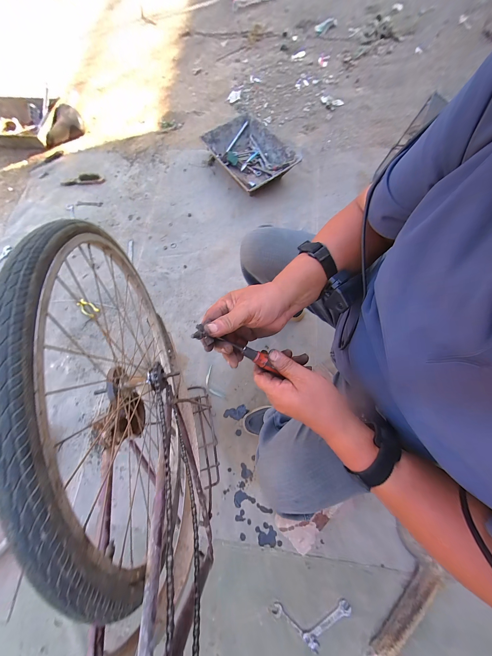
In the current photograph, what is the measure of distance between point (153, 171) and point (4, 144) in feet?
2.842

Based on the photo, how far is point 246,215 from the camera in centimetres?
103.6

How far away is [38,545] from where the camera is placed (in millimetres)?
165

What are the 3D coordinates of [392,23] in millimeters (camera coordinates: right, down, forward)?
(776, -1609, 1146)

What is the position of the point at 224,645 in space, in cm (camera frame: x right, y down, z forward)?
(-6.2, 93.0, 63.5)

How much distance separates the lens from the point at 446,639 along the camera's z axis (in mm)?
611

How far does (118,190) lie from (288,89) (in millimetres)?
1102

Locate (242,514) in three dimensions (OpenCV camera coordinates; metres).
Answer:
(-0.013, 0.634, 0.736)

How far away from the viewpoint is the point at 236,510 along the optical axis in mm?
740

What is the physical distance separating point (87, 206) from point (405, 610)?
2028mm

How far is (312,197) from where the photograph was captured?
1066mm

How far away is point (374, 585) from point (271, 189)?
1552 millimetres

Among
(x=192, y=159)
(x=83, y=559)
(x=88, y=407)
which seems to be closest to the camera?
(x=83, y=559)

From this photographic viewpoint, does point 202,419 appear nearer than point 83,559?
No

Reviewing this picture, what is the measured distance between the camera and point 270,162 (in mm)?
1107

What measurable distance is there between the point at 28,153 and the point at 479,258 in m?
2.095

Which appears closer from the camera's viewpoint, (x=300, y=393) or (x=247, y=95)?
(x=300, y=393)

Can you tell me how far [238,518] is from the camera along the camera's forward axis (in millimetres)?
733

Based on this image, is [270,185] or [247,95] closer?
[270,185]

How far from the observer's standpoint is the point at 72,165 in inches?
49.14

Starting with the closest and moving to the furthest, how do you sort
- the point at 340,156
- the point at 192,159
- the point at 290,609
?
the point at 290,609, the point at 340,156, the point at 192,159

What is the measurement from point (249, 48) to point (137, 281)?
5.789 ft

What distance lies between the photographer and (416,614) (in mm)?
613
